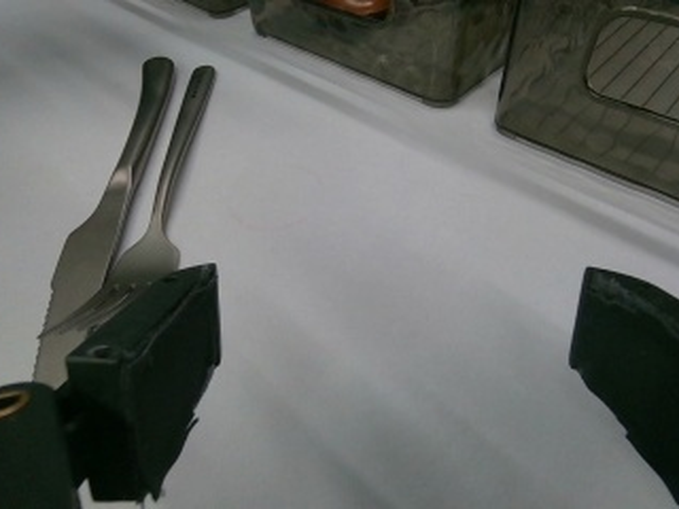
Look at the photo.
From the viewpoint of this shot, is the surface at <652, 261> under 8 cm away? No.
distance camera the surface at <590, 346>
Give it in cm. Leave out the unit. 8.7
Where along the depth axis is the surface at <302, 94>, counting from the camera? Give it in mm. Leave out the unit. 240
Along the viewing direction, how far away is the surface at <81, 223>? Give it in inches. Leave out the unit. 7.2
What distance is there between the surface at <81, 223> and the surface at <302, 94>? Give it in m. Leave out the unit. 0.122
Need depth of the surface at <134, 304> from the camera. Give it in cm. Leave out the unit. 7.7
